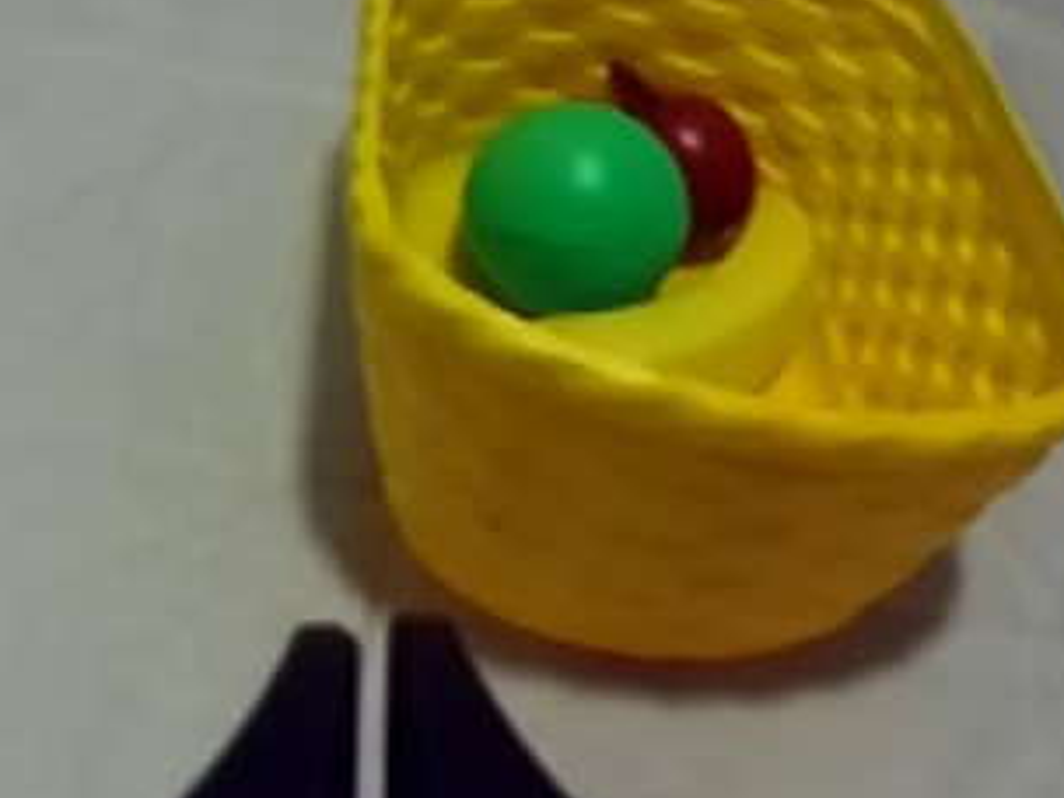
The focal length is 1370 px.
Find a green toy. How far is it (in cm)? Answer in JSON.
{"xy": [572, 190], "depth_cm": 36.2}
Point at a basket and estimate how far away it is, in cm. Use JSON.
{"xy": [670, 516], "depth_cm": 26.5}
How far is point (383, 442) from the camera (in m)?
0.308
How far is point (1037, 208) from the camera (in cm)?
32.3
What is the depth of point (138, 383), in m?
0.361
